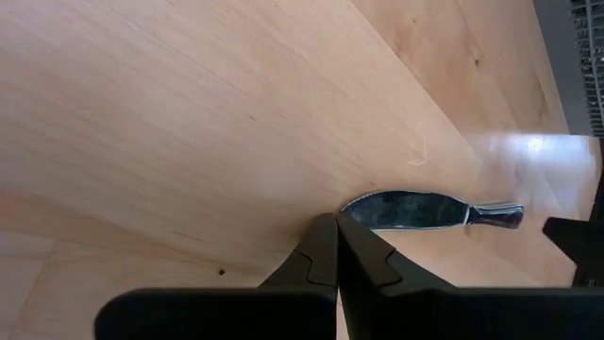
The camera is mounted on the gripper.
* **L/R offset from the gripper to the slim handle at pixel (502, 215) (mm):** 126 right
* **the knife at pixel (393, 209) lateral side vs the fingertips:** right
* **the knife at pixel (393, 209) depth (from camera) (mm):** 132
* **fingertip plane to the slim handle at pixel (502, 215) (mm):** 90
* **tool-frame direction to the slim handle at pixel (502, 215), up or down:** down
